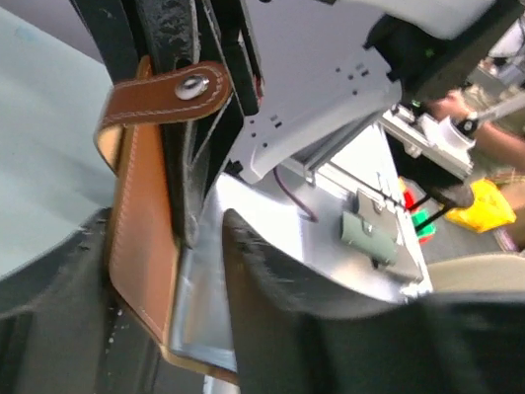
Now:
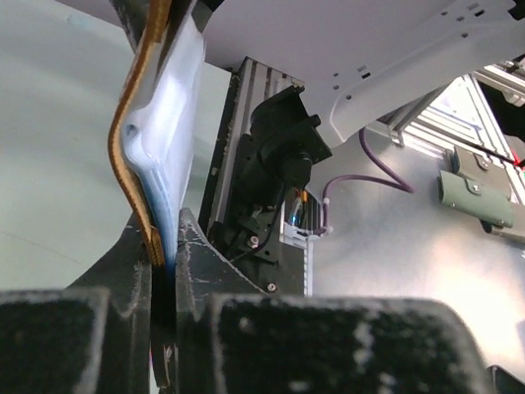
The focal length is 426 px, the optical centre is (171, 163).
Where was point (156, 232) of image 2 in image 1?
on the gripper
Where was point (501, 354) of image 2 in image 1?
hidden
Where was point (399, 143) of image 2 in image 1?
[311, 183]
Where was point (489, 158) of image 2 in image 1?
[385, 202]
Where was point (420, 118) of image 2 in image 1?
[333, 160]
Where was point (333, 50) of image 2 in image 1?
hidden
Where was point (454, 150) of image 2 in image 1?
[356, 193]
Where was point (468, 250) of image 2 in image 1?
[357, 283]
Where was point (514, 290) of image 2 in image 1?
hidden
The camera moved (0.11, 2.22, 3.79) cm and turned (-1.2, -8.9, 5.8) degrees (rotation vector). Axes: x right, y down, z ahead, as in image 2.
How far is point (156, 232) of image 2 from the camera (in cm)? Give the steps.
Same point in image 1: it moves with the camera, so can't triangulate
Estimated depth ≈ 9.8 cm
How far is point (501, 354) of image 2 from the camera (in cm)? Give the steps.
Same point in image 1: hidden, so can't triangulate
Estimated depth ≈ 51.4 cm
